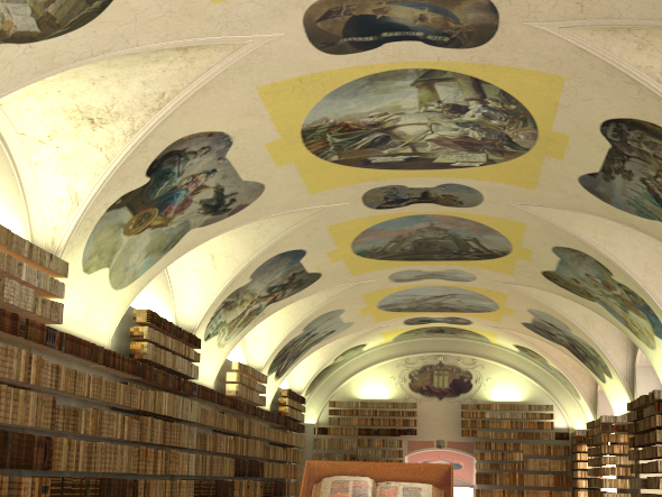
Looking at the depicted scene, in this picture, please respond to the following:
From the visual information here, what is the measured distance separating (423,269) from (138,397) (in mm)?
11421

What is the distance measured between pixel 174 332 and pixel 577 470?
22377 millimetres

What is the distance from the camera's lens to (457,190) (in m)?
19.7

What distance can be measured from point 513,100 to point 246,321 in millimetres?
12161

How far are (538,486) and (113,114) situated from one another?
28270 millimetres

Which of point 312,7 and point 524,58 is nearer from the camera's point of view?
point 312,7

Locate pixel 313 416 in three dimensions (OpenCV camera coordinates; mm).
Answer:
(-690, 6644, 39089)

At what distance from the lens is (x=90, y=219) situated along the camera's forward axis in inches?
585

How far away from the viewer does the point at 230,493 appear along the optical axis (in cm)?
2473

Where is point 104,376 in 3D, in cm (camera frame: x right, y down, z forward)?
(-402, 228, 1749)

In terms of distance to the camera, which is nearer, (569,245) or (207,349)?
(569,245)

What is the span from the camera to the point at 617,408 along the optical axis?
30890 millimetres

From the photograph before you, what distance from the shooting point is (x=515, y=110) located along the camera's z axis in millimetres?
15142

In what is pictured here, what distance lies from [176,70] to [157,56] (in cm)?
48

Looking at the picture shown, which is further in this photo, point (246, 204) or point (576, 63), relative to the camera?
point (246, 204)

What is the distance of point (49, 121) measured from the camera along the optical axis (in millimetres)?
13669

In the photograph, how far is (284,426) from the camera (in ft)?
109

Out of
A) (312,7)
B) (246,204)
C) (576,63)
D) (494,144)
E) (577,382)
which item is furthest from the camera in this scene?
(577,382)

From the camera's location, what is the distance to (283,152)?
16669mm

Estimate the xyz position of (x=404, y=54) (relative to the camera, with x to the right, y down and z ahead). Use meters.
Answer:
(0.99, -2.63, 13.62)

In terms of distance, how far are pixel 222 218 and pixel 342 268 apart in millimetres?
7614

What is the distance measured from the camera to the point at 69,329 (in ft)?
52.1

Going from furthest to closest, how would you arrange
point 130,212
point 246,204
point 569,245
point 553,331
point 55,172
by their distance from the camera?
1. point 553,331
2. point 569,245
3. point 246,204
4. point 130,212
5. point 55,172
